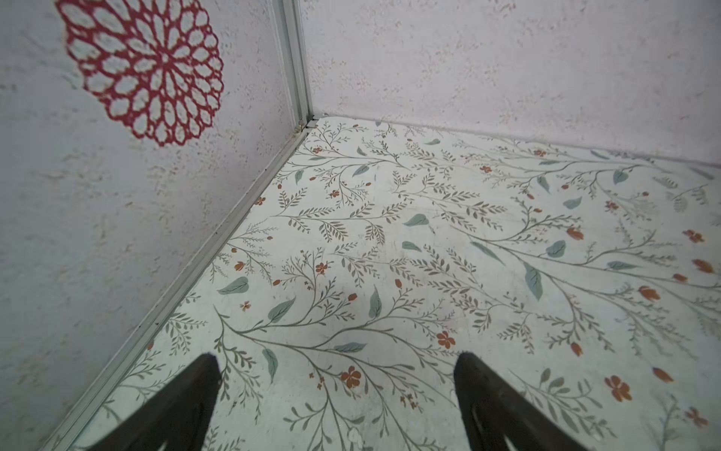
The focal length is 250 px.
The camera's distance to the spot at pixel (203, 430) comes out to 8.1 cm.
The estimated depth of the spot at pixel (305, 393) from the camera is 20.8 cm.
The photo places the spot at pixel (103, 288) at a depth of 25.8 cm.
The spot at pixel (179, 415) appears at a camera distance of 7.5 cm.
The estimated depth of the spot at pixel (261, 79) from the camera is 40.9 cm.
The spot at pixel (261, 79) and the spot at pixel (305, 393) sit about 41.6 cm from each other.
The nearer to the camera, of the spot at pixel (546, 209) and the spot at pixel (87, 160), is the spot at pixel (87, 160).
